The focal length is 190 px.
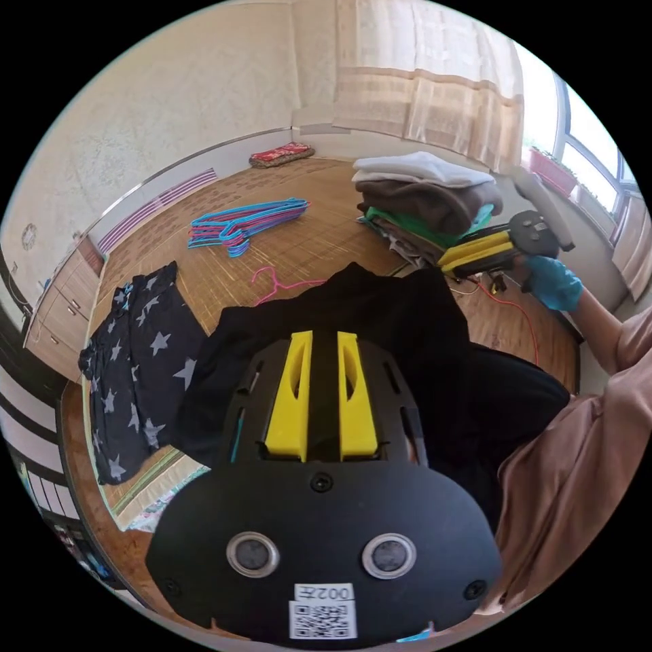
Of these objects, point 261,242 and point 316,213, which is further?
point 316,213

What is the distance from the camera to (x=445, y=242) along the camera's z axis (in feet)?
1.05

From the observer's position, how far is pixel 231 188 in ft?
3.31

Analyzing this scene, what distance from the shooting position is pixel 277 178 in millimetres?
1001

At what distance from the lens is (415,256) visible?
17.25 inches

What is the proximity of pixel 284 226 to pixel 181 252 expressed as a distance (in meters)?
0.42

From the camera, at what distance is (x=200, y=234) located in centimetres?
54.9

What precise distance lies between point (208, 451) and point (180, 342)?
0.25 metres

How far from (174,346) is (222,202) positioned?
950 mm

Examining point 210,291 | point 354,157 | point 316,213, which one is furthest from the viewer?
point 354,157

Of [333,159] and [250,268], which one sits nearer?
[250,268]

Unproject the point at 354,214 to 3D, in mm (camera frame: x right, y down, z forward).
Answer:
(89, -415, 612)

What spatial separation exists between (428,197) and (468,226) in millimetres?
88

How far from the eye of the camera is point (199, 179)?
43.98 inches

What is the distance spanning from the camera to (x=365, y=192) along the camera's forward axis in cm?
36.3

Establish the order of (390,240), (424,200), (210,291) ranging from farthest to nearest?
(390,240)
(210,291)
(424,200)

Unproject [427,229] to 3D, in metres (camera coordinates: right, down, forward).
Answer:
(0.202, -0.206, 0.334)

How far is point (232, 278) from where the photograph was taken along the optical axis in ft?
1.48

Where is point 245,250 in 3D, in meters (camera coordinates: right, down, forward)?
(-0.250, -0.238, 0.512)

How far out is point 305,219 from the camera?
0.60 metres

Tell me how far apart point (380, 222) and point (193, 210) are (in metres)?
1.17

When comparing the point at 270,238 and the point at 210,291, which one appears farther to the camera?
the point at 270,238

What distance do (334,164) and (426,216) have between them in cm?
133.7
